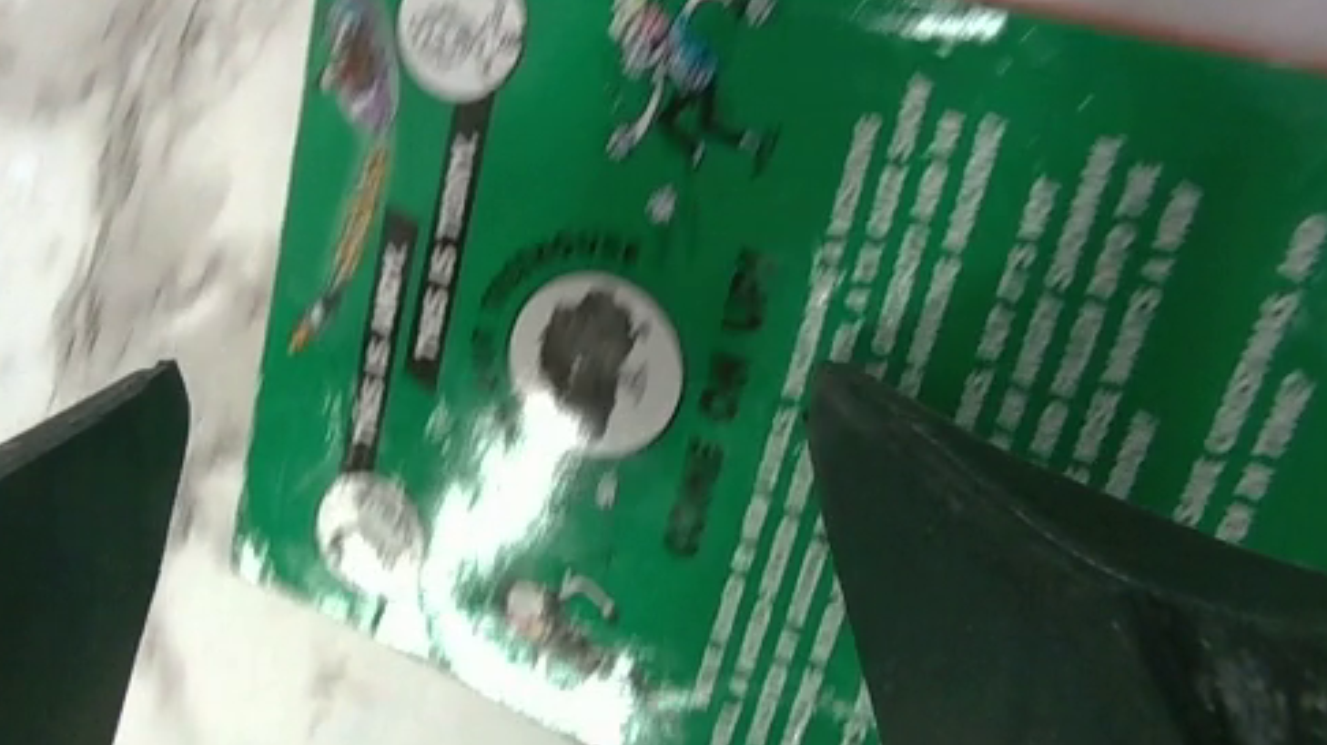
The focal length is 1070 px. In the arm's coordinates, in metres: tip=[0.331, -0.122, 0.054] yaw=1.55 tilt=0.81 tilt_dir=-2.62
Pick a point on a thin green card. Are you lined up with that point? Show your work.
Thin green card: pixel (965, 216)
Where the gripper would land, going straight down: (571, 347)
Offset right in the picture ≈ 0.057 m
Offset up in the picture ≈ 0.025 m
Picture right, in the arm's axes = (cos(yaw), sin(yaw)) = (cos(1.55), sin(1.55)) = (0.021, 1.000)
Picture up, in the arm's axes = (-sin(yaw), cos(yaw)) = (-1.000, 0.021)
Move = offset right × picture right + offset up × picture up = 0.057 × (0.021, 1.000) + 0.025 × (-1.000, 0.021) = (-0.024, 0.058) m
Goal = tip + move = (0.331, -0.122) + (-0.024, 0.058) = (0.307, -0.064) m
Length of the move = √((-0.024)² + 0.058²) = 0.063 m
Lined up (within 0.02 m)? 0.063 ≥ 0.02, so no
